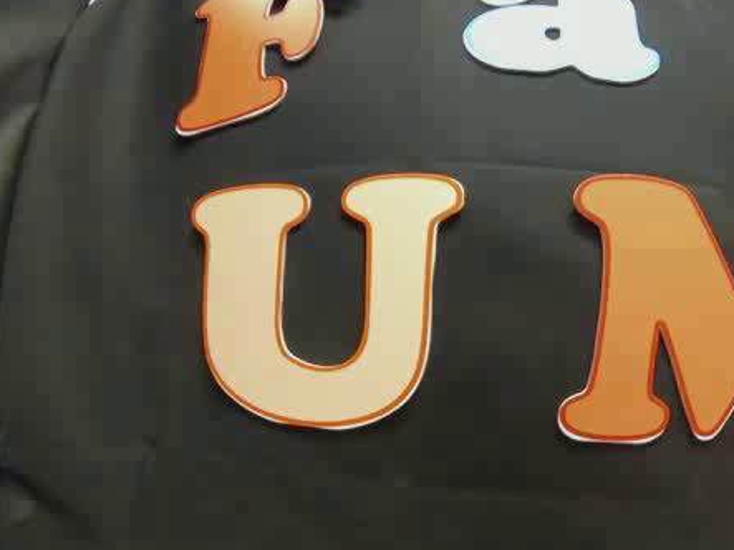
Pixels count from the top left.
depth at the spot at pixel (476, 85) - 59.8cm.
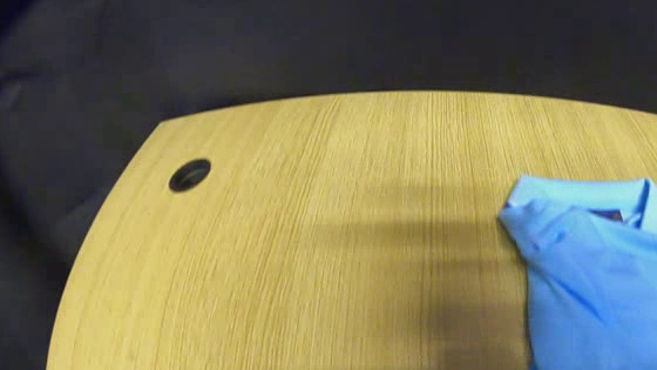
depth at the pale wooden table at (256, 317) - 29.6cm.
